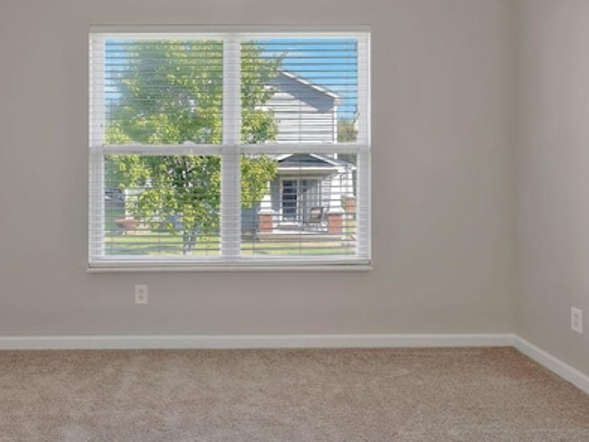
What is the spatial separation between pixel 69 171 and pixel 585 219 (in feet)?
9.89

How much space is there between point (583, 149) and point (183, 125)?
7.60 ft

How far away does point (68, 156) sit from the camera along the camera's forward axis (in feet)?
11.9

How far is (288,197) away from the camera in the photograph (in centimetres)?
388

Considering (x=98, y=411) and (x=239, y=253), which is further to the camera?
(x=239, y=253)

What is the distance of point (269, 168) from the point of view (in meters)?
3.85

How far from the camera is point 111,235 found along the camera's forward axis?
12.4ft

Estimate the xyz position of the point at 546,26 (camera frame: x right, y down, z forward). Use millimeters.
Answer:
(1469, -1151, 3514)

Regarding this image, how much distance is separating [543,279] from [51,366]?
298 cm

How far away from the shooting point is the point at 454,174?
12.9 feet

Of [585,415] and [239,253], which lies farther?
[239,253]

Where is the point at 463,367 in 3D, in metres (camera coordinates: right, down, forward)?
(0.97, 0.84, 3.62)

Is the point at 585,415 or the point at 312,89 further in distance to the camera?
the point at 312,89

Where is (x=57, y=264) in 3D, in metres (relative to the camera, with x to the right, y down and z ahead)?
(-1.54, 0.28, 3.68)

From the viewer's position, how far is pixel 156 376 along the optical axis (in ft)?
10.8

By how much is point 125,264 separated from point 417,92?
221 cm

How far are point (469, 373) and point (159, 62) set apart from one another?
105 inches

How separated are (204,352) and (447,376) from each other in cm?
144

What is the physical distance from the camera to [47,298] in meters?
3.69

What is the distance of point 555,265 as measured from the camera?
3.59m

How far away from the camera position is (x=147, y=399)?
2.99 meters
